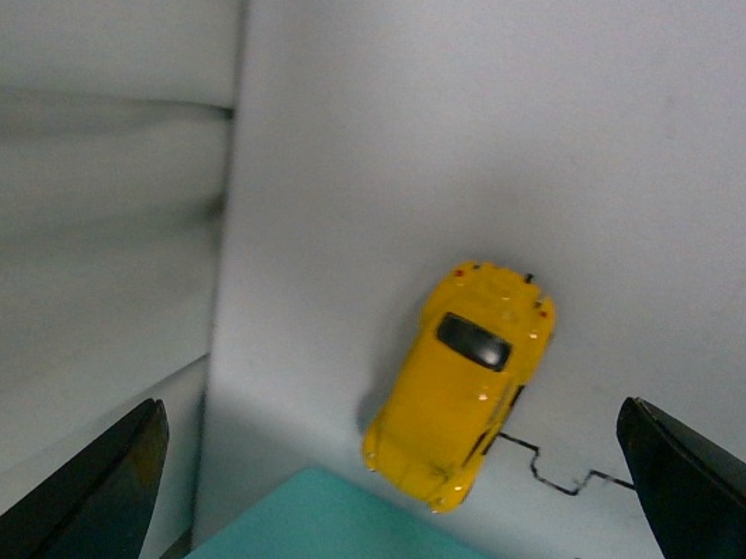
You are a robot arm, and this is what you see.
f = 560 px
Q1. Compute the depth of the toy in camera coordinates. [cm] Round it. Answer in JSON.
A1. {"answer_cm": 19}

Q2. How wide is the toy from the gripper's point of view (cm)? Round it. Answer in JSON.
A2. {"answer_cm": 4}

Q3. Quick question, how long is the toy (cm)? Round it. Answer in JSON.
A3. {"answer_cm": 10}

